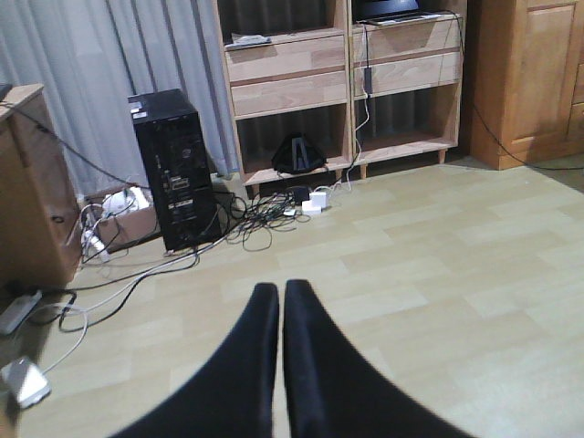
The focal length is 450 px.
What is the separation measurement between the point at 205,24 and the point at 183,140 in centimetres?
85.2

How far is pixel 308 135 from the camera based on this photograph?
257.7 cm

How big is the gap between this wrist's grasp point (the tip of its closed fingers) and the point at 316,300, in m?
0.020

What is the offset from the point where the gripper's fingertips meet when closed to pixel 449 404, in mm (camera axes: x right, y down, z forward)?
(420, 481, 1031)

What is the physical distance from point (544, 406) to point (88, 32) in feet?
7.649

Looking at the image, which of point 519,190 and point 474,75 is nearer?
point 519,190

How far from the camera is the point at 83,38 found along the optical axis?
2.216m

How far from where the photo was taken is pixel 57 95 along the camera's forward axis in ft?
7.521

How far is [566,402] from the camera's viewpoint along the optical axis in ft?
3.661

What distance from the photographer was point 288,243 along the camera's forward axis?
193.7 cm

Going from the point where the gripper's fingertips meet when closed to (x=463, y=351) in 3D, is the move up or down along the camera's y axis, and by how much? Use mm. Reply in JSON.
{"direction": "down", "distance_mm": 396}

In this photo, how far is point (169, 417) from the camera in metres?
0.062

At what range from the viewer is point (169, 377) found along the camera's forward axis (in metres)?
1.333

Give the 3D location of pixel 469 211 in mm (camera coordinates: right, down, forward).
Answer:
(826, 42, 2007)

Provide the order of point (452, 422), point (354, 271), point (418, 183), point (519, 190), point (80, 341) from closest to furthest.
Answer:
point (452, 422)
point (80, 341)
point (354, 271)
point (519, 190)
point (418, 183)

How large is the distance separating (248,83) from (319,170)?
1.912 feet

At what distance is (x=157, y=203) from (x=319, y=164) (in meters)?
0.875

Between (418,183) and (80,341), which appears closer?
(80,341)

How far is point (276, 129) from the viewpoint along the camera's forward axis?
2535 mm

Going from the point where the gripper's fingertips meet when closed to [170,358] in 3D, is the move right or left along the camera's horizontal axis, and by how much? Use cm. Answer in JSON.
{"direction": "left", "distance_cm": 34.5}

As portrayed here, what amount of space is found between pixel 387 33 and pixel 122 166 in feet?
5.032

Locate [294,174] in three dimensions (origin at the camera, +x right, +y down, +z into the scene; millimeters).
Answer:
(62, -136, 2295)

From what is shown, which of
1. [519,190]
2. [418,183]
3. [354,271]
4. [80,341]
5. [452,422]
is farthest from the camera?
[418,183]

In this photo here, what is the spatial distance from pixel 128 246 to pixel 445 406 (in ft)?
4.783

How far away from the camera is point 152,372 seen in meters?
1.360

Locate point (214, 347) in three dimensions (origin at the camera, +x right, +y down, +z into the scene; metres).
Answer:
(-0.210, 0.456, 1.425)

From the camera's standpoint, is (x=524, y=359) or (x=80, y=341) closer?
(x=524, y=359)
